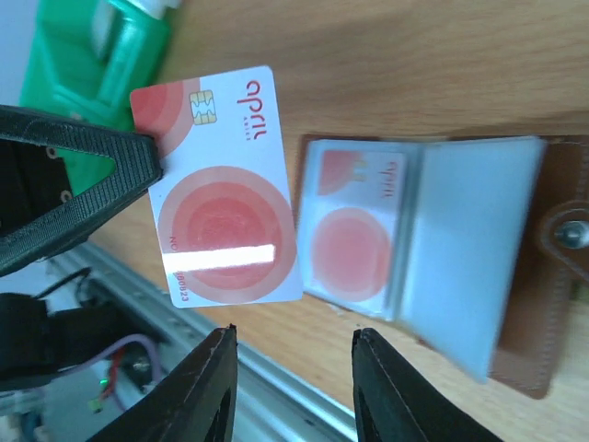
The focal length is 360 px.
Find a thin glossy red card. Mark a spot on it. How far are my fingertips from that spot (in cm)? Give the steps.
Where the fingertips would meet: at (294, 346), depth ≈ 9.5 cm
Thin glossy red card: at (225, 184), depth ≈ 13.1 cm
Ahead = object depth − fingertip depth = 13.1 − 9.5 = 3.6 cm
Right of the fingertips ≈ -2.4 cm
Down from the fingertips ≈ -4.6 cm
Distance = √(ahead² + right² + down²) = √(3.6² + (-2.4)² + (-4.6)²) = 6.3 cm
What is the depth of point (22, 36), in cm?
56.0
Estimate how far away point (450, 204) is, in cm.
16.2
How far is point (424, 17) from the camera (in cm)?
18.9
